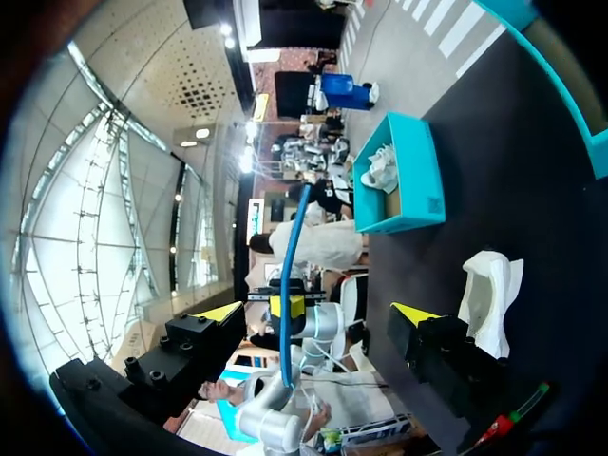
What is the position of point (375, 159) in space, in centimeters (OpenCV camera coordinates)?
(19.7, -25.2, 62.6)

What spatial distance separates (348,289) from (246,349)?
3989mm

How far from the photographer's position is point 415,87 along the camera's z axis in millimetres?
1481

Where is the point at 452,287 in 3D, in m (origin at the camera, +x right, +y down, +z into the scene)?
(0.329, 0.131, 0.394)

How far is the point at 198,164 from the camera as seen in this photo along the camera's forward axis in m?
5.652

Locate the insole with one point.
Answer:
(288,276)

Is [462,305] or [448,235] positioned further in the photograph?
[448,235]

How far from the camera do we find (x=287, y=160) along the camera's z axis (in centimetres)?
491.1

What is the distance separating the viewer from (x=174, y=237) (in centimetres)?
496.2

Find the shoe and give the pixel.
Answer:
[486,295]

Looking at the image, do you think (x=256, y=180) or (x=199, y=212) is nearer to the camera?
(x=199, y=212)

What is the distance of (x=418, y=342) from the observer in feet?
0.236

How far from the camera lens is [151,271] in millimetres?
3887

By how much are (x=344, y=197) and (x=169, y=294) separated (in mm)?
5647

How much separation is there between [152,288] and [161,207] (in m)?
2.245

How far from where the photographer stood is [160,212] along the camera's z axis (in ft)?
14.170

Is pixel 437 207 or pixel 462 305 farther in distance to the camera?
pixel 437 207

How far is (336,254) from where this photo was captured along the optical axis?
5.338 feet

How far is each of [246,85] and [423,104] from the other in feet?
21.489
